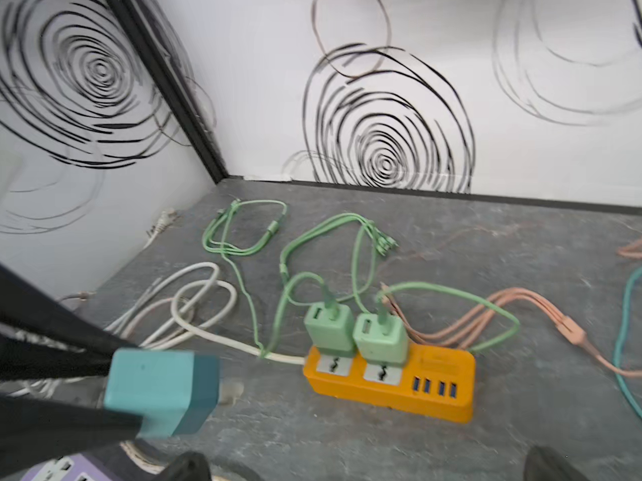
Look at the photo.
from the camera's view, the orange strip at (390, 386) is, relative to the teal plug at (161, 391), on the right.
Compared with the teal plug at (161, 391), the orange strip at (390, 386) is, in distance from the camera, farther.
